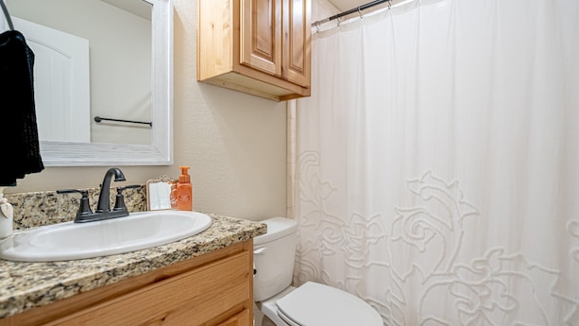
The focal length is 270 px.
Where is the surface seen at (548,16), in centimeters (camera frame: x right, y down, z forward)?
(99, -56, 104)

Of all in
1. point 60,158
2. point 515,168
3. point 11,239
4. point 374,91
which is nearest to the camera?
point 11,239

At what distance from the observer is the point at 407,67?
133cm

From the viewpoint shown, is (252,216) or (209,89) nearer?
(209,89)

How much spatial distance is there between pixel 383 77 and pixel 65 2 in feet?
4.39

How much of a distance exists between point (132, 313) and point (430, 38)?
151 cm

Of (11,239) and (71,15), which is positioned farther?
(71,15)

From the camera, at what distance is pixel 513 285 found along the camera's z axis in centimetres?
111

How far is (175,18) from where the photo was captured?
3.69 ft

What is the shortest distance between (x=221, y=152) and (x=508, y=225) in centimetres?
129

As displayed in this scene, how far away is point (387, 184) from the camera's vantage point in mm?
1401

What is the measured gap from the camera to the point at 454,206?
4.00ft

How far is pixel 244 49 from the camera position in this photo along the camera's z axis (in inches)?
42.7

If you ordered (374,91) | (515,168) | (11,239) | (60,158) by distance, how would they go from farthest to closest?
(374,91)
(515,168)
(60,158)
(11,239)

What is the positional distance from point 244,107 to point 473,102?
108 centimetres

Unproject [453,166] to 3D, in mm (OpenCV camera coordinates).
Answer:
(743, 17, 1225)

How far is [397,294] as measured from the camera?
1373 millimetres

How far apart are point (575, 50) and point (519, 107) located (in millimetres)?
247

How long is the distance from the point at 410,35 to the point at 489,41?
0.33 meters

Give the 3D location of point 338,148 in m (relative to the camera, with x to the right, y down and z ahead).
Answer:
(0.29, -0.08, 1.58)

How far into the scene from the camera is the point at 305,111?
1.71 metres

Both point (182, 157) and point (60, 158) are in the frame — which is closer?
point (60, 158)

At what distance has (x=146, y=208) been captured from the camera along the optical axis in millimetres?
1000
